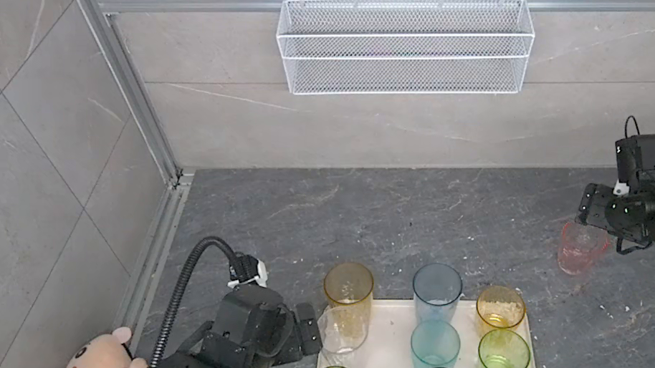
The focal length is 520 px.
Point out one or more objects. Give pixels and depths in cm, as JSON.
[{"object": "tall amber plastic cup", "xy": [344, 280], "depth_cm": 87.4}, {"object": "blue plastic cup", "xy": [438, 284], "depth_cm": 90.3}, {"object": "short green plastic cup", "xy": [501, 354], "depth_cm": 91.9}, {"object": "teal plastic cup", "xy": [433, 343], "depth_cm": 91.7}, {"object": "short amber plastic cup", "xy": [499, 308], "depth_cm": 97.1}, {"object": "white wire mesh basket", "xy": [348, 54], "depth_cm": 90.0}]
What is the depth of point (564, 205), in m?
1.175
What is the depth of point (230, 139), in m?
1.201
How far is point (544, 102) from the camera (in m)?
1.123
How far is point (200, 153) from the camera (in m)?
1.240
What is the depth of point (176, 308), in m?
0.502
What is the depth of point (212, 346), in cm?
55.2
